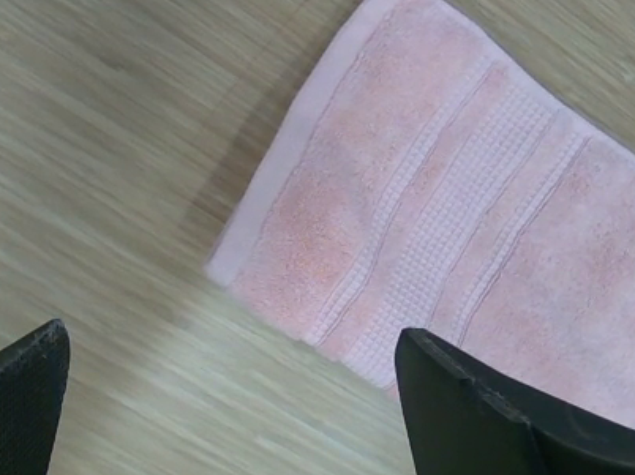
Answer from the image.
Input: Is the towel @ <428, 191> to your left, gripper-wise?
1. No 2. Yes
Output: 1.
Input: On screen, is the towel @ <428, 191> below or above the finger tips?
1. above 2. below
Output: 1.
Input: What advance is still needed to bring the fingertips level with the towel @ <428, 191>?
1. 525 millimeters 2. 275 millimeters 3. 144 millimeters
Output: 3.
